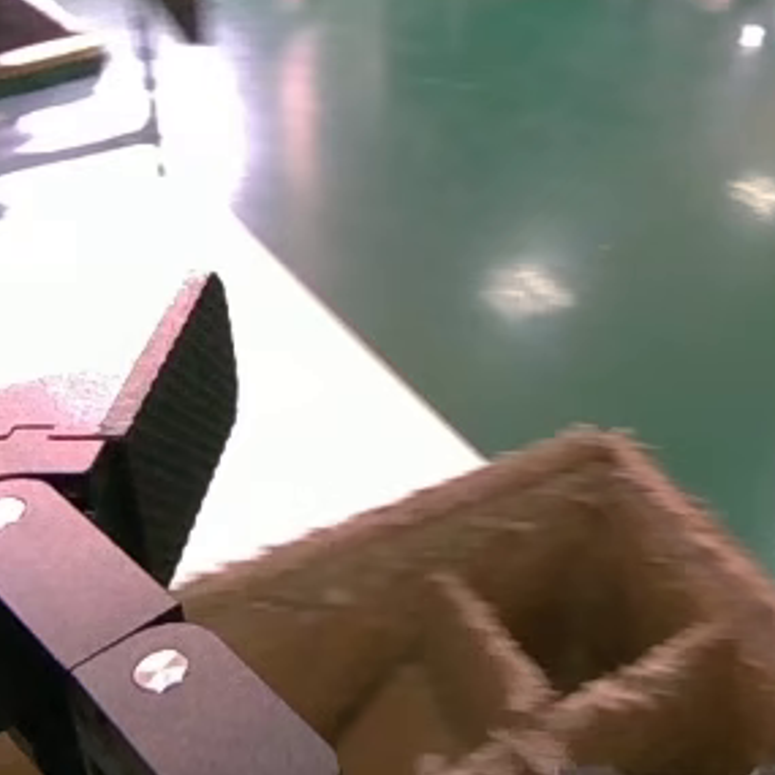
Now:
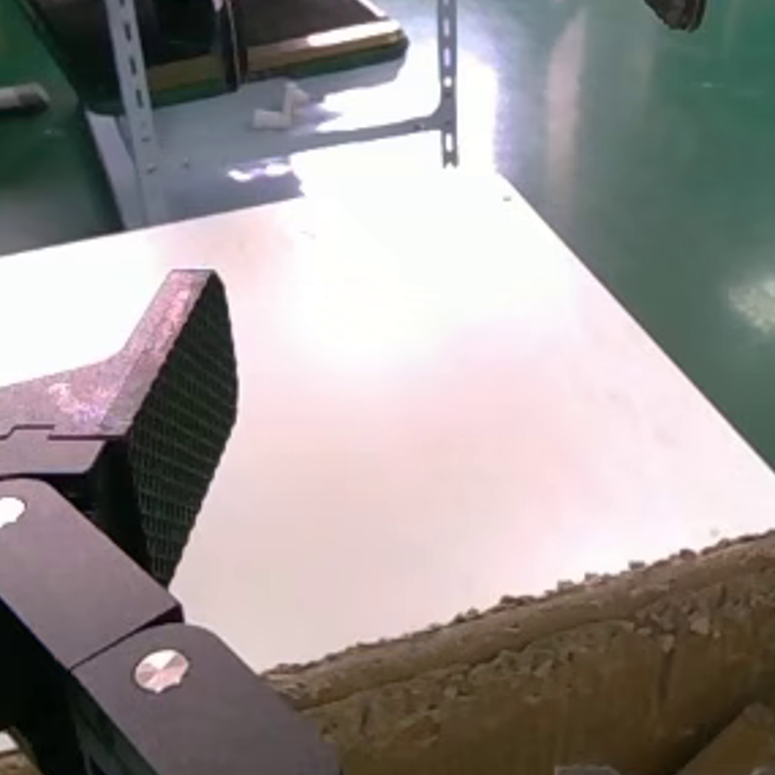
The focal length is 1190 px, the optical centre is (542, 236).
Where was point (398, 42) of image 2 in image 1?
[96, 57]
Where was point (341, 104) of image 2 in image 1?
[35, 125]
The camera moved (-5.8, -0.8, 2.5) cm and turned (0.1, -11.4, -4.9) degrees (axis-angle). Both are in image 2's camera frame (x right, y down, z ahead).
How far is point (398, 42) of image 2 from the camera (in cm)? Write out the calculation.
Same point in image 1: (96, 57)
Lens distortion: small
Without the rotation = (96, 57) rotated by (-0.1, 11.4, 4.9) degrees = (366, 42)
Disparity in x = 366 - 398 = -32 px
Pixels from centre = 366 - 542 = -176 px
Depth = (focal length · move right - pixels from centre · move ahead) / disparity = (1190 · (-5.8) - (-176) · 2.5) / (-32) = (-6902 - (-440)) / (-32) = -6462 / (-32) = 201.9 cm
